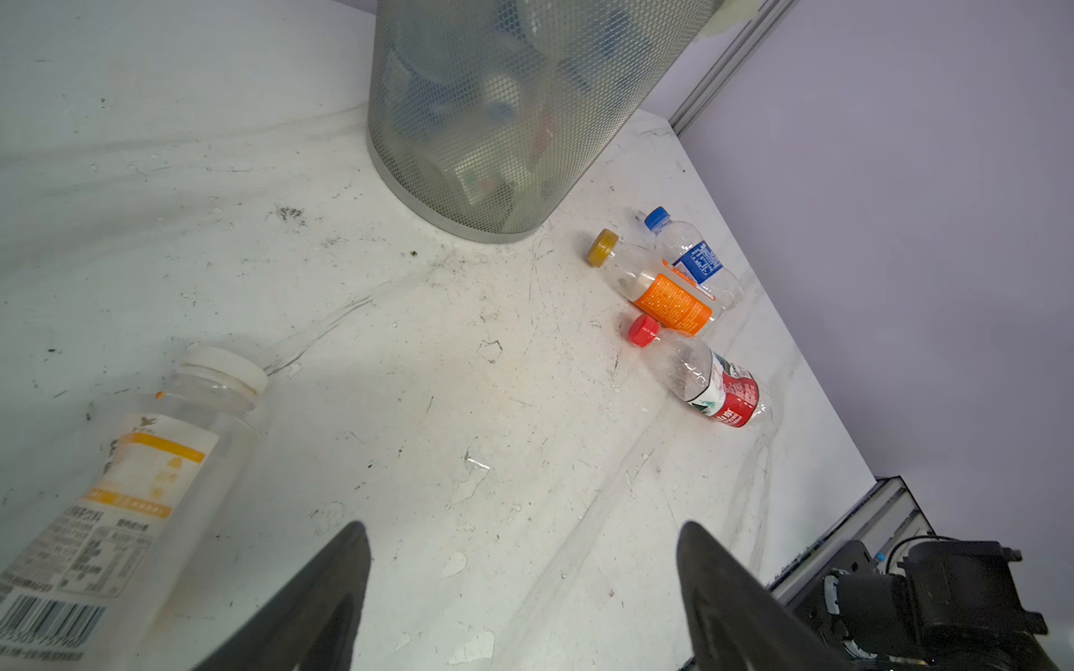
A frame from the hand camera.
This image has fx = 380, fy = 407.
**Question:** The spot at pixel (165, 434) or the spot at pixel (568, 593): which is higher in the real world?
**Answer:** spot at pixel (165, 434)

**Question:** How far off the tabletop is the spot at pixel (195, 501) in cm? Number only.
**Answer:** 4

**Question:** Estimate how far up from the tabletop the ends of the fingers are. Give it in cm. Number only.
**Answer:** 19

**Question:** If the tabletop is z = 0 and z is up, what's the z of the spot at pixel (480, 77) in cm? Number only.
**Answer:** 14

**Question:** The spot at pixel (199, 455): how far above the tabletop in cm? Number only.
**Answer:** 5

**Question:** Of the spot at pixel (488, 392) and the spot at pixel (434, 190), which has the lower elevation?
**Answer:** spot at pixel (488, 392)

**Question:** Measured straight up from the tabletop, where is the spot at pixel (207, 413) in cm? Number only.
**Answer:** 5

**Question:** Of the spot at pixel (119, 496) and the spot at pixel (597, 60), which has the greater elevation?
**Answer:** spot at pixel (597, 60)

